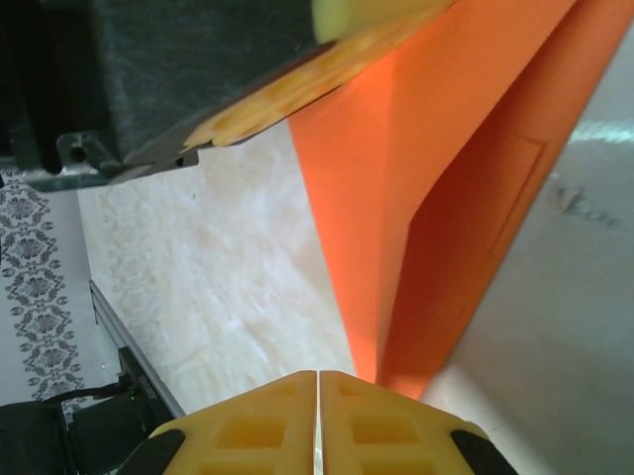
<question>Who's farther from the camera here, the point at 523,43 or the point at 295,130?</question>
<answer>The point at 295,130</answer>
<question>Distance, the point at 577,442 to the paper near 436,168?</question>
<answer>0.063m</answer>
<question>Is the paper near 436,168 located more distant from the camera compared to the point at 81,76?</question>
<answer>Yes</answer>
